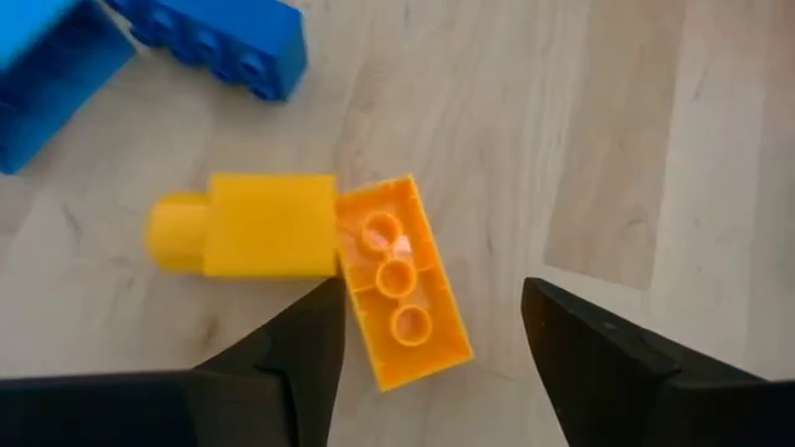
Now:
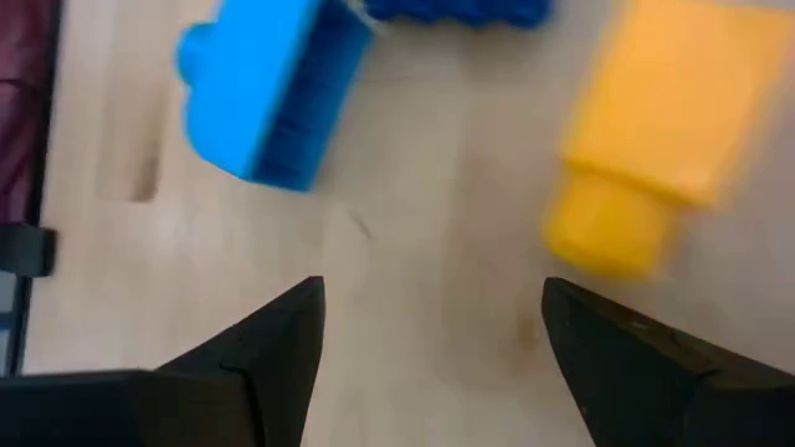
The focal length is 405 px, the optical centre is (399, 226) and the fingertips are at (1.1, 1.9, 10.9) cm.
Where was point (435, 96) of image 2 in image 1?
[179, 124]
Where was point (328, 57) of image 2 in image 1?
[79, 53]
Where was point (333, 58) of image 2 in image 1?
[84, 56]
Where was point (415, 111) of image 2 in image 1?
[157, 131]
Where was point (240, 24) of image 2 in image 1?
out of view
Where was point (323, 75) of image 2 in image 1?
[70, 66]
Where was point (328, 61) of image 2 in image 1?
[78, 56]
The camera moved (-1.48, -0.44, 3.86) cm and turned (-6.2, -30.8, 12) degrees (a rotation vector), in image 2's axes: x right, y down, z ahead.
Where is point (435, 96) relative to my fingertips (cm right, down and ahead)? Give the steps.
Same point in image 1: (179, 124)
Lens distortion: small
Corrected for the turn = (179, 124) rotated by (6.2, 30.8, -12) degrees = (393, 114)
Shift in x = 393 - 435 = -42 px
Pixels from centre = 393 - 399 = -6 px
Depth = (focal length · move right - pixels from centre · move ahead) / shift = (405 · (-1.48) - (-6) · 3.86) / (-42) = (-599.4 - (-23.16)) / (-42) = -576.24 / (-42) = 13.7 cm
Right of the camera = (x - centre x) · depth / focal length = (435 - 399) · 13.7 / 405 = 1.2 cm
Down from the camera = (y - centre y) · depth / focal length = (96 - 226) · 13.7 / 405 = -4.4 cm
Offset = (right, down, depth) - fingertips = (1.2, -4.4, 13.7) - (1.1, 1.9, 10.9) = (0.1, -6.3, 2.8) cm
Between the fingers? no
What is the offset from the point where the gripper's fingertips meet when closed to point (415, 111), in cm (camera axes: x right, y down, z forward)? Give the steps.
Same point in image 1: (157, 131)
Lens distortion: small, but there's too little parallax to triangulate reliably
Estimated depth ≈ 13.4 cm
Right of the camera = (x - centre x) · depth / focal length = (415 - 399) · 13.4 / 405 = 0.5 cm
Down from the camera = (y - centre y) · depth / focal length = (111 - 226) · 13.4 / 405 = -3.8 cm
Offset = (right, down, depth) - fingertips = (0.5, -3.8, 13.4) - (1.1, 1.9, 10.9) = (-0.6, -5.7, 2.5) cm
Between the fingers? no
